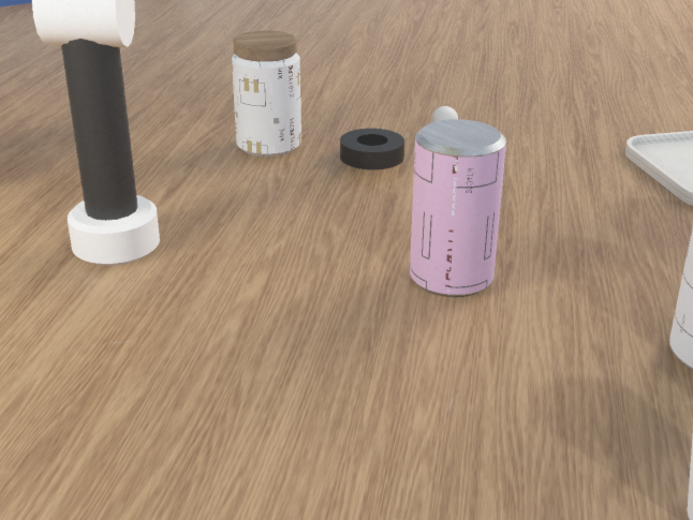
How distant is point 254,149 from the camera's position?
36.20 inches

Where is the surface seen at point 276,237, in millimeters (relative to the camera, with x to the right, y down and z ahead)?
(-60, -19, 774)

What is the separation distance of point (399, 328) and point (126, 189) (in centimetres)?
24.6

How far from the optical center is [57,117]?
3.359ft

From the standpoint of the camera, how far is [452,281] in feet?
2.225

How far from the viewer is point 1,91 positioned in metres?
1.100

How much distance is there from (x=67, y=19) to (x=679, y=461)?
1.634 feet

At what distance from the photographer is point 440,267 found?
675 mm

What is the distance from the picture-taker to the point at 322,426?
55.8cm

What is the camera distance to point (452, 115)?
0.971 m

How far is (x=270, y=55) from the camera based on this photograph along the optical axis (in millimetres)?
873

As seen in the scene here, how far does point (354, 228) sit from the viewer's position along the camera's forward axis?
2.586ft

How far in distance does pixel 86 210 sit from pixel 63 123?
31.5cm

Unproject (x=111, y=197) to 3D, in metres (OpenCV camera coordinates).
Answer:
(-0.184, -0.049, 0.715)

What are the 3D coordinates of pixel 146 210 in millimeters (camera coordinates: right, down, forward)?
(-162, -40, 739)

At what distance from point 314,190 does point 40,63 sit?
0.541 meters
